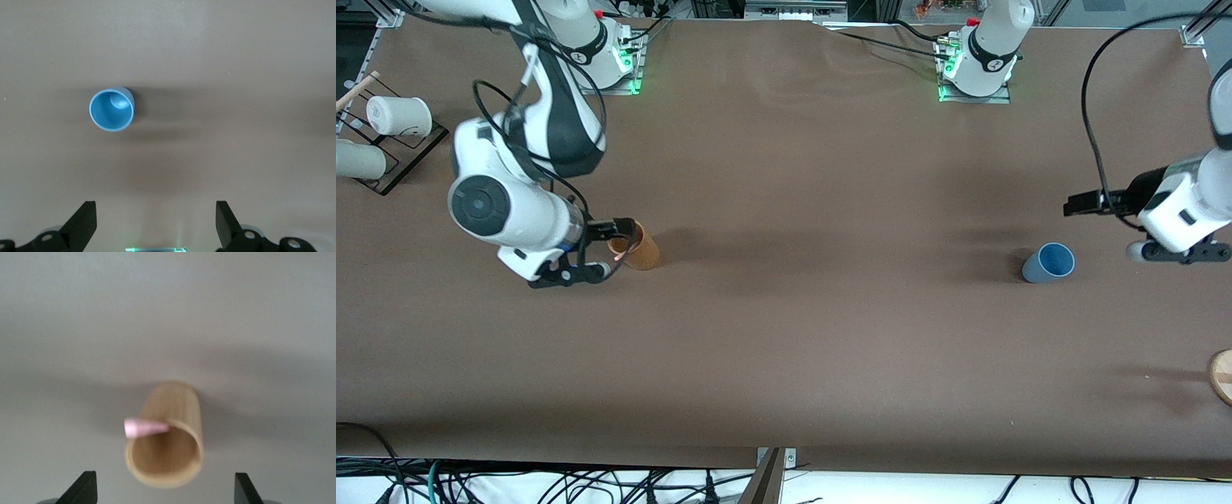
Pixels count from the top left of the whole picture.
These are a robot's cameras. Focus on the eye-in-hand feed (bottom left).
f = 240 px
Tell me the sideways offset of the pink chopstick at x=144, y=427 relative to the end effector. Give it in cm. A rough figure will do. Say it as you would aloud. Left by three centimetres
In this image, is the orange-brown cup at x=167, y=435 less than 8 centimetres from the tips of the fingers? No
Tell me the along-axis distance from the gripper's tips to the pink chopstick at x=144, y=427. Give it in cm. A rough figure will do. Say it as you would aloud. Seven centimetres
